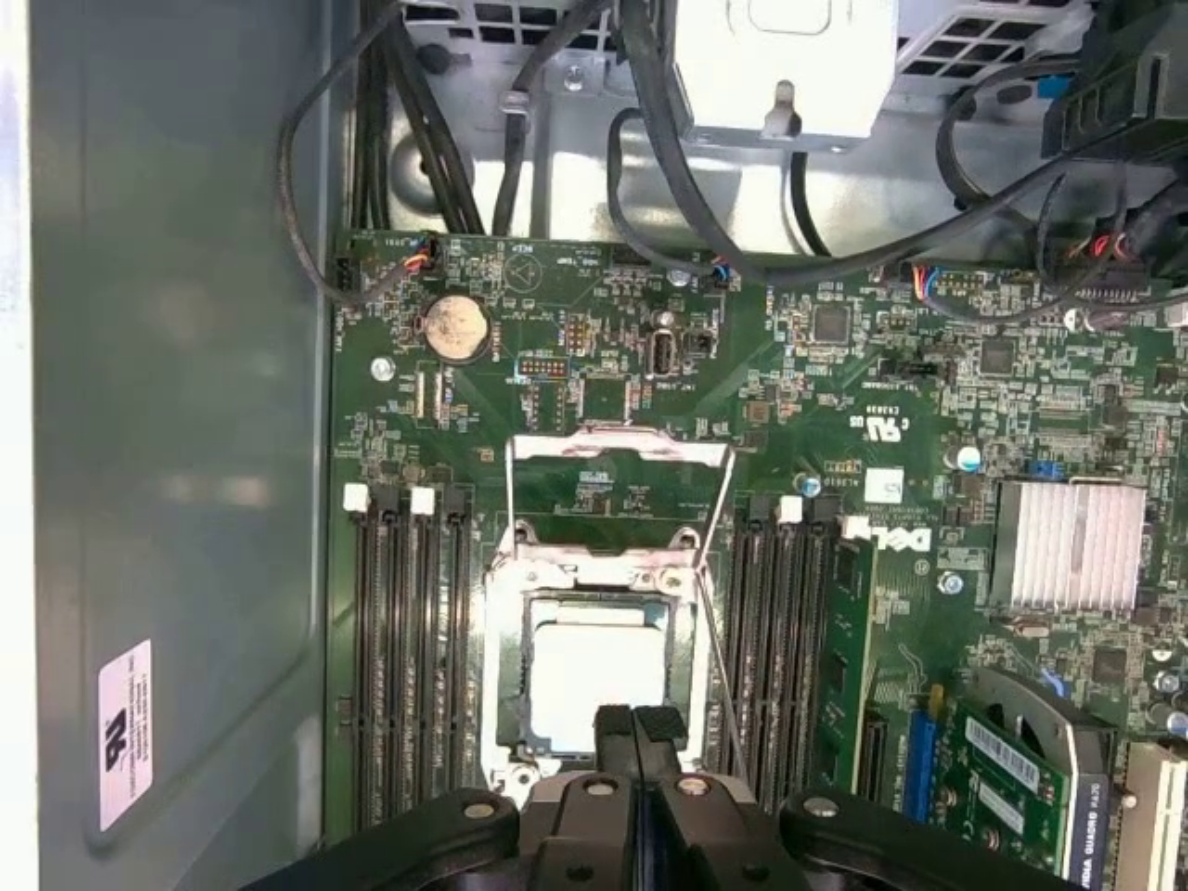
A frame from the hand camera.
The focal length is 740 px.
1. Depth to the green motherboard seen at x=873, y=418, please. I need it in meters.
0.250 m
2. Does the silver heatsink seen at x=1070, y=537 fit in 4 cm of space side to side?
nope
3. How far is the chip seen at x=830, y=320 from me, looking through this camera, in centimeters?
24.7 cm
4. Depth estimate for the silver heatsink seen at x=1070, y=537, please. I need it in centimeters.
24.6 cm
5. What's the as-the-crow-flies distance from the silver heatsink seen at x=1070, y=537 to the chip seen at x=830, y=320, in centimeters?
10.9 cm
